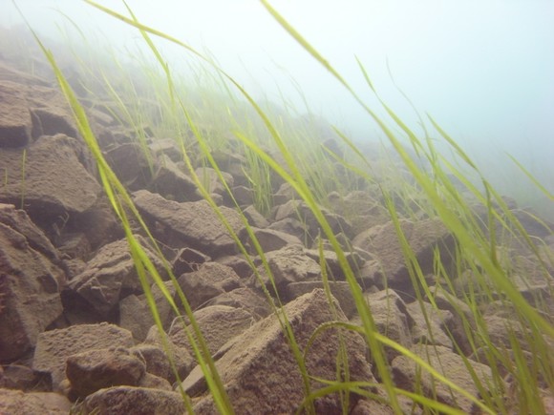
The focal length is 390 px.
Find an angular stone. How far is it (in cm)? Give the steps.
Position in the image: (191, 223)
Edges: (134, 200), (234, 241)
Size in pixels = √((234 - 134)² + (241 - 200)²) = 108 px
True size ≈ 27.0 cm
Depth = focal length × true size / size in pixels = 390 × 27.0 / 108 = 97.5 cm
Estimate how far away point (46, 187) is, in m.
0.876
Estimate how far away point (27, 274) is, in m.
0.693
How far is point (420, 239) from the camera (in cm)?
109.6
